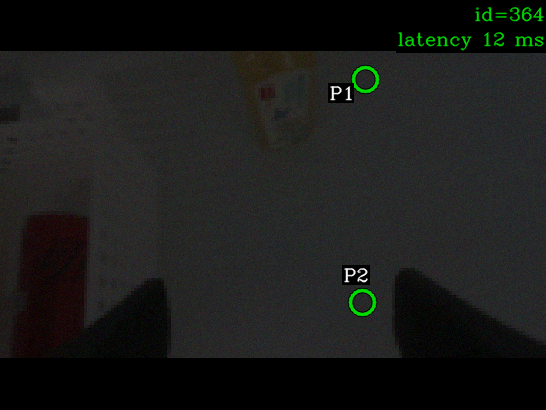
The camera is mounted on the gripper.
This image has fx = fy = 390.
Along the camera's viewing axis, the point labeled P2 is 342 millimetres out.
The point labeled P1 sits 416 millimetres from the camera.
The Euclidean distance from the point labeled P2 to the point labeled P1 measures 234 millimetres.
